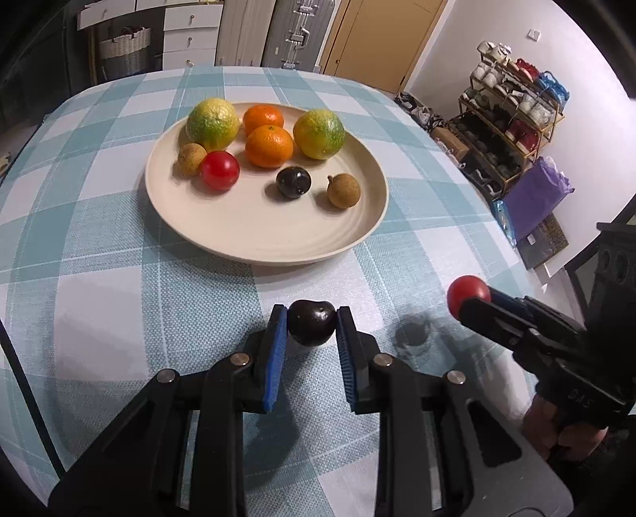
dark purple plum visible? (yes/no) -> yes
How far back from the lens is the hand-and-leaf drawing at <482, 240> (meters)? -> not in frame
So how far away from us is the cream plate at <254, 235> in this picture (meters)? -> 0.182
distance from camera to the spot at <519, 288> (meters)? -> 0.254
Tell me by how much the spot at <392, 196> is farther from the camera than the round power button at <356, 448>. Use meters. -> not found
